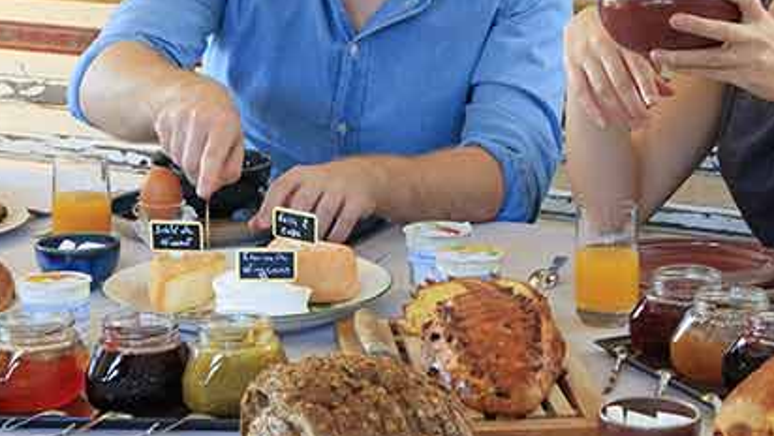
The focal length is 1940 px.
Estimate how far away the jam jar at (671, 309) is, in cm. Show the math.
Edges: (701, 265), (639, 361)
Actual size ≈ 10.2 cm
Size in pixels = sqrt((701 - 639)^2 + (361 - 265)^2) = 114 px
Depth = focal length * actual size / size in pixels = 1940 * 10.2 / 114 = 173.6 cm
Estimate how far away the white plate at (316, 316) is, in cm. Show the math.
Edges: (102, 294), (392, 287)
Actual size ≈ 27.9 cm
Size in pixels = sqrt((392 - 102)^2 + (294 - 287)^2) = 290 px
Depth = focal length * actual size / size in pixels = 1940 * 27.9 / 290 = 186.6 cm
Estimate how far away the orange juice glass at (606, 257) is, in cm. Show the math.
Edges: (608, 207), (608, 327)
Actual size ≈ 11.6 cm
Size in pixels = 327 - 207 = 120 px
Depth = focal length * actual size / size in pixels = 1940 * 11.6 / 120 = 187.5 cm
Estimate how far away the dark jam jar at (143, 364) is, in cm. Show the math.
Edges: (137, 311), (137, 417)
Actual size ≈ 8.5 cm
Size in pixels = 417 - 311 = 106 px
Depth = focal length * actual size / size in pixels = 1940 * 8.5 / 106 = 155.6 cm
